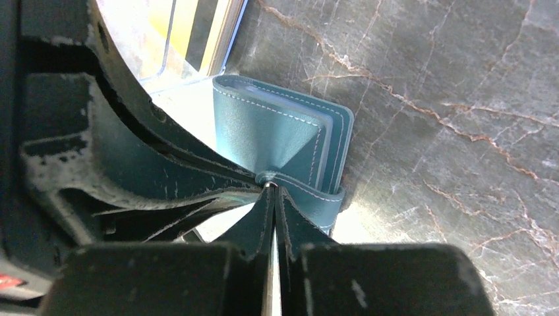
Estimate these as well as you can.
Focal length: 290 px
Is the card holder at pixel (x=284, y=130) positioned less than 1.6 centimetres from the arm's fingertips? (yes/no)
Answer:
no
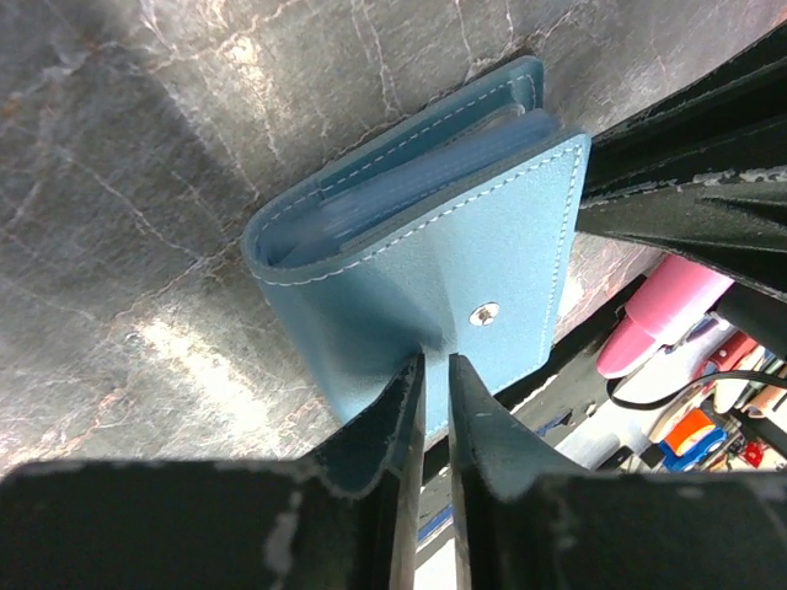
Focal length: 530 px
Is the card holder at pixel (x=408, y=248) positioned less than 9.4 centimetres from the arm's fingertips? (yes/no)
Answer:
yes
